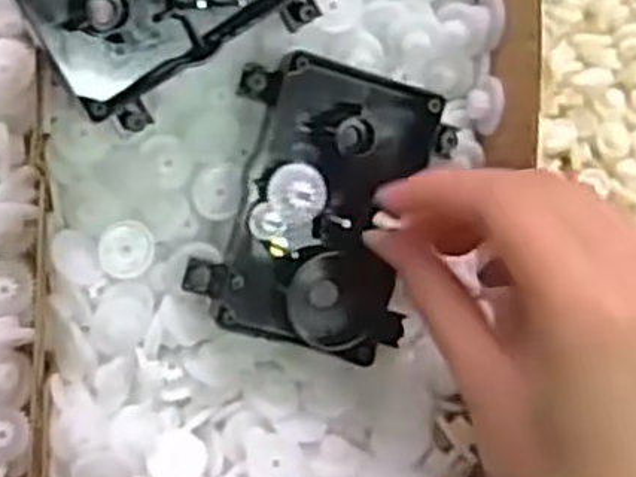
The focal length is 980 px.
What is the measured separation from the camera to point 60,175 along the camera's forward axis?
342 millimetres

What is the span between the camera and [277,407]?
1.204ft

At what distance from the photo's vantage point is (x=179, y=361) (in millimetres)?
362

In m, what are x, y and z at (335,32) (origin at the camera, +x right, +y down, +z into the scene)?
(0.006, -0.076, 0.361)

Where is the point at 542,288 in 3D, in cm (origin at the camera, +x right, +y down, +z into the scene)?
(6.1, 1.3, 28.2)

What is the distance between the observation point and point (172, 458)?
356 mm

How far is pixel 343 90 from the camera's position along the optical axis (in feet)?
1.19

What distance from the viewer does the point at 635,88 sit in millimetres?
387

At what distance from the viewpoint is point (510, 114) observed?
367 mm

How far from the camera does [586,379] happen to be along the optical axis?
28.3 centimetres

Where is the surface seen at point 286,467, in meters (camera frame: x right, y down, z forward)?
(-0.012, 0.081, 0.361)

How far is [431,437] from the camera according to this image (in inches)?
14.88

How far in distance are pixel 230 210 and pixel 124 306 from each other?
0.05 metres
